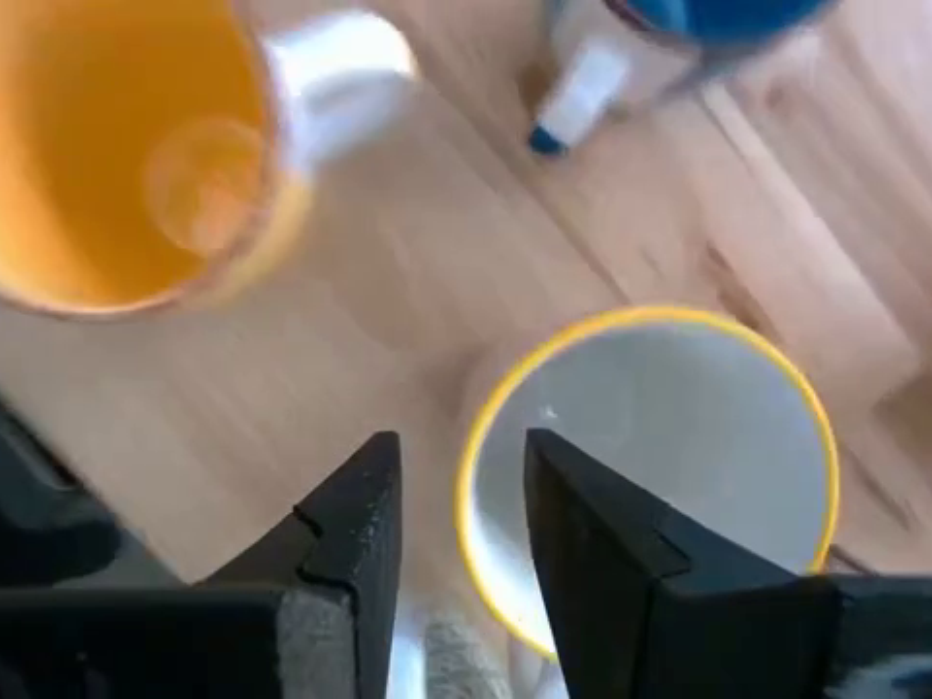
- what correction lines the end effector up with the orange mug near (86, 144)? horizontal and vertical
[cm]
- 11.1 centimeters left and 4.7 centimeters up, then it's aligned.
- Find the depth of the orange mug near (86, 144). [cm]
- I'd estimate 19.6 centimeters.
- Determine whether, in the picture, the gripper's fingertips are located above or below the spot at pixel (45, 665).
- The gripper's fingertips appear above the spot at pixel (45, 665) in the picture.
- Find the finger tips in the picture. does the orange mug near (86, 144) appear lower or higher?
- In the picture, the orange mug near (86, 144) appears higher than the finger tips.
